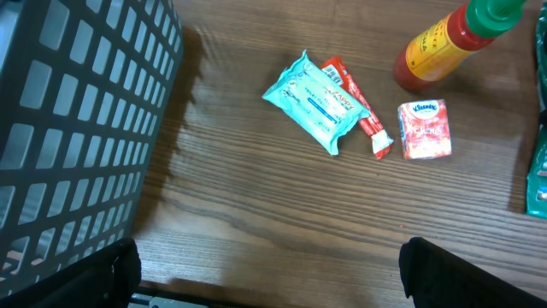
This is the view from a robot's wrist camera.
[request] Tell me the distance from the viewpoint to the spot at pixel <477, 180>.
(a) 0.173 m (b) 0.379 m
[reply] (b) 0.379 m
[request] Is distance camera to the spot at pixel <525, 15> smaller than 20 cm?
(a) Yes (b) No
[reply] (b) No
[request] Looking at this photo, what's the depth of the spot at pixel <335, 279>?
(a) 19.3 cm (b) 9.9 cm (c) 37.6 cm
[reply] (c) 37.6 cm
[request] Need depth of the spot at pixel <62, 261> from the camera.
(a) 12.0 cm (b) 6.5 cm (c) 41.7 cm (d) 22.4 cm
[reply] (d) 22.4 cm
